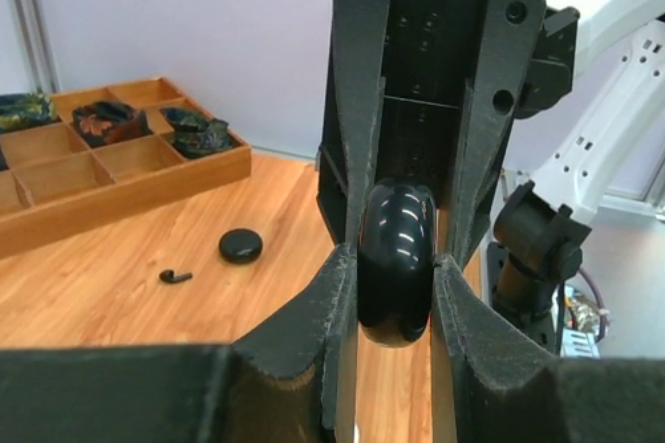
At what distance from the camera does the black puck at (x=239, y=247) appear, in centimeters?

58.5 cm

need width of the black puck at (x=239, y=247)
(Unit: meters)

0.047 m

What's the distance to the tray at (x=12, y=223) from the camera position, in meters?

0.525 m

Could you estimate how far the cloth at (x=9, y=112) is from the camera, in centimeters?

65.1 cm

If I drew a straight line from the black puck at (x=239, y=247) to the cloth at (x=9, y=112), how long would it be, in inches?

14.2 in

